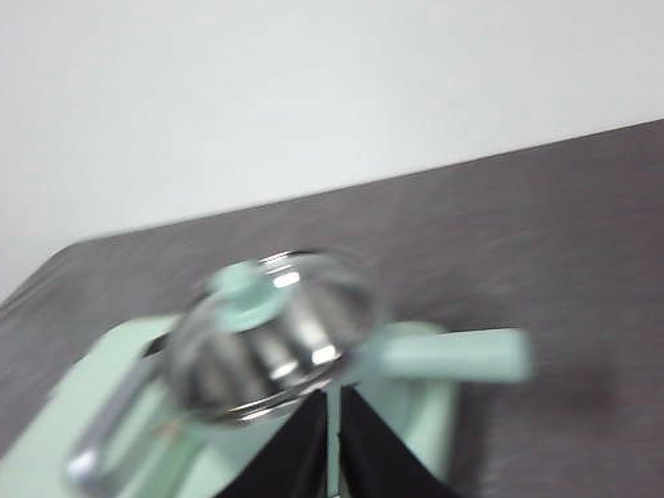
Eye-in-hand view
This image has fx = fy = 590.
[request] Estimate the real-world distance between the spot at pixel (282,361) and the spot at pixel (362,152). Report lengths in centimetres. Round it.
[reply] 53 cm
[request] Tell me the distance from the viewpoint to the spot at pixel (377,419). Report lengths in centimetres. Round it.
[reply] 11 cm
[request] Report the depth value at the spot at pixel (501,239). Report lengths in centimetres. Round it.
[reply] 62 cm
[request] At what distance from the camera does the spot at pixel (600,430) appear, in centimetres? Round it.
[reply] 40 cm
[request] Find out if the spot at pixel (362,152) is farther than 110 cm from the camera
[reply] no
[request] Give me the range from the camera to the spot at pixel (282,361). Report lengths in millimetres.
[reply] 359 mm
